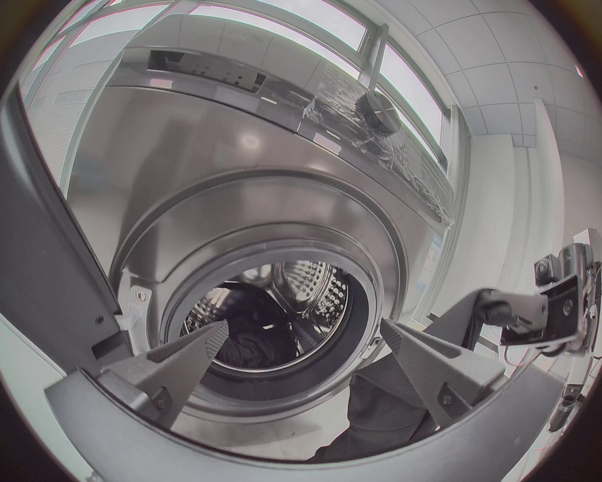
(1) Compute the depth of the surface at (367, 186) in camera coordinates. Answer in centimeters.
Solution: 17.3cm or so.
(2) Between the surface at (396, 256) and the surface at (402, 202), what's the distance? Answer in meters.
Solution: They're about 0.084m apart.
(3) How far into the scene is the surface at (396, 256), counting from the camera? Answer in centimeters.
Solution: Roughly 23.0cm from the viewpoint.
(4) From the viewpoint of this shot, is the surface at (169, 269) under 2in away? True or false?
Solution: False.
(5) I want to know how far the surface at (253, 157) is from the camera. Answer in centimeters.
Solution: About 12.5cm.
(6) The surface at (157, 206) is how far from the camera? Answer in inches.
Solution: Somewhere near 4.2in.
